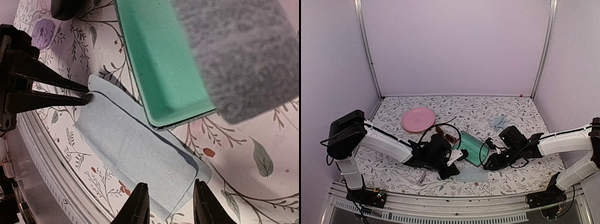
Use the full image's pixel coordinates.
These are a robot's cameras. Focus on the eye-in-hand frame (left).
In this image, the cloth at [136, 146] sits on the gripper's left.
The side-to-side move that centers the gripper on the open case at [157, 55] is 9mm to the left.
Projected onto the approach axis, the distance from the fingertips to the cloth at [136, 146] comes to 51mm.
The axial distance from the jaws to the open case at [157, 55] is 65mm.
